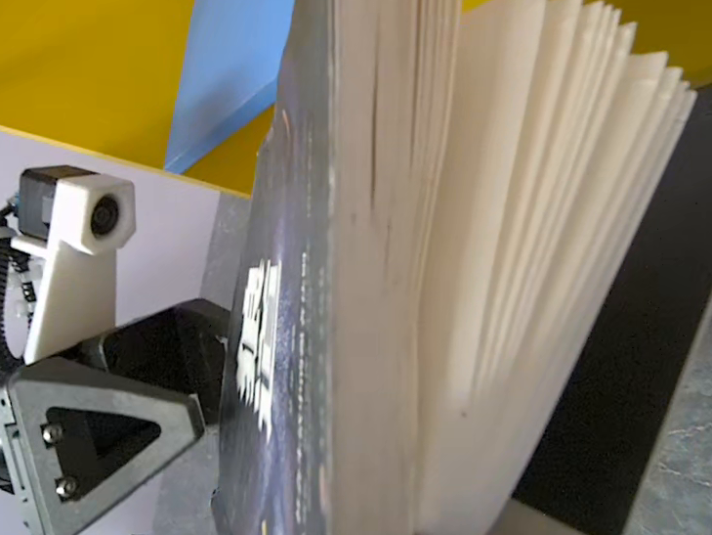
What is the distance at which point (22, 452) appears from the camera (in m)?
0.268

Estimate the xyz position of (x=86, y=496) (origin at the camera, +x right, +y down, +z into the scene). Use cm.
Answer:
(-10.8, 8.4, 27.3)

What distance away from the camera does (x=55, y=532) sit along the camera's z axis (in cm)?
26.9

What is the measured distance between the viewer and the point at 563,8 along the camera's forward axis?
10.2 cm

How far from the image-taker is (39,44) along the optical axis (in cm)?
43.0

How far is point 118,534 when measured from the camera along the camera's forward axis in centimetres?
84.4

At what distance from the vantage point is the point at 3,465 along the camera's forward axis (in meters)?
0.322

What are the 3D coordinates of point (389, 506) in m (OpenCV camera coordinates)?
(0.004, 0.027, 0.084)

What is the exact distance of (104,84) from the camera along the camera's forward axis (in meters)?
0.450

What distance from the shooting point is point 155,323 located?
1.131ft

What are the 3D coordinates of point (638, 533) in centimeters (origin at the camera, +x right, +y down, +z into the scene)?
(11.2, 9.7, 27.2)

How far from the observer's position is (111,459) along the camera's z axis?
0.924 feet
